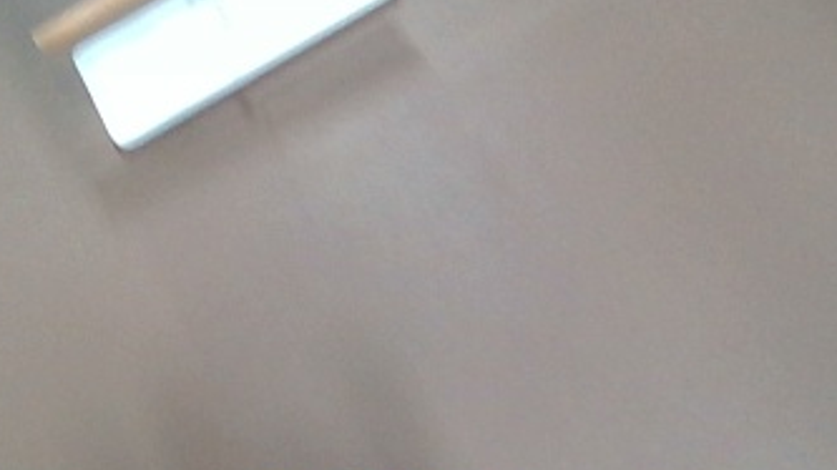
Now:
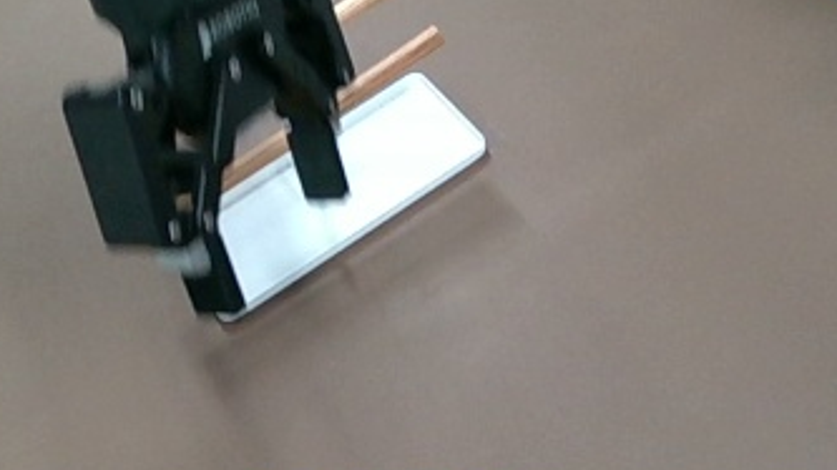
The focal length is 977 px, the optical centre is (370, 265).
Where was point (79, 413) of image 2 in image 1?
out of view
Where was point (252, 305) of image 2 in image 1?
[152, 134]
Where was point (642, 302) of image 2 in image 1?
[531, 148]
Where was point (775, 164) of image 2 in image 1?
[680, 18]
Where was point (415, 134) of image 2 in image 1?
out of view
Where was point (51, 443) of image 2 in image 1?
out of view
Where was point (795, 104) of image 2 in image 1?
out of view
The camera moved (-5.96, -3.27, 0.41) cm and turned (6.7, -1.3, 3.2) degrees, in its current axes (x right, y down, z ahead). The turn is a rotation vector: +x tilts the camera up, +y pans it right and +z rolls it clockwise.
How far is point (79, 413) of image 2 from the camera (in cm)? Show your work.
Same point in image 1: out of view, so can't triangulate
Depth by eye ≈ 70.6 cm
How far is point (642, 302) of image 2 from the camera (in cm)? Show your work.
Same point in image 1: (531, 148)
Lens distortion: small
Corrected for the turn = (531, 148) rotated by (-6.7, 1.3, -3.2) degrees = (549, 253)
Shift in x = 549 − 642 = -93 px
Pixels from centre = 549 − 370 = 179 px
Depth = (focal length × move right − pixels from centre × move ahead) ÷ shift = (977 × (-5.96) − 179 × 0.41) ÷ (-93) = (-5822.92 − 73.39) ÷ (-93) = -5896.31 ÷ (-93) = 63.4 cm
